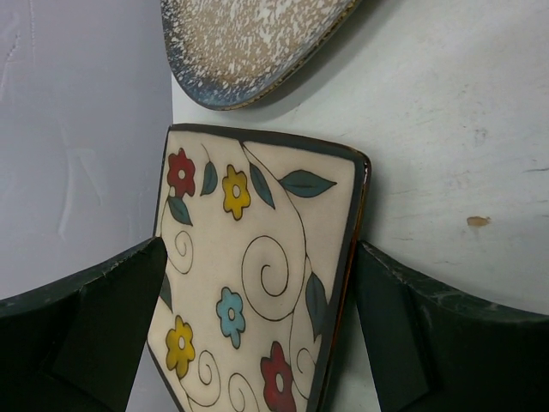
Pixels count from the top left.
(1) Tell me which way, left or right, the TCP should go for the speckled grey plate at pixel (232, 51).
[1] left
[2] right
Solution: [1]
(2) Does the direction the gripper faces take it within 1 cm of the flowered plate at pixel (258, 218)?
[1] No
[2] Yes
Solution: [1]
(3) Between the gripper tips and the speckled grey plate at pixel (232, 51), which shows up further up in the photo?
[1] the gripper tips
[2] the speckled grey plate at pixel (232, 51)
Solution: [2]
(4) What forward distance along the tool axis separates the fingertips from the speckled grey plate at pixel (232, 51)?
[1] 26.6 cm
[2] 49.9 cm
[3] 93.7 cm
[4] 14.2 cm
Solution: [4]
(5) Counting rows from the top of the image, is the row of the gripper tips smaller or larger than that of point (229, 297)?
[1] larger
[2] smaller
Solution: [2]
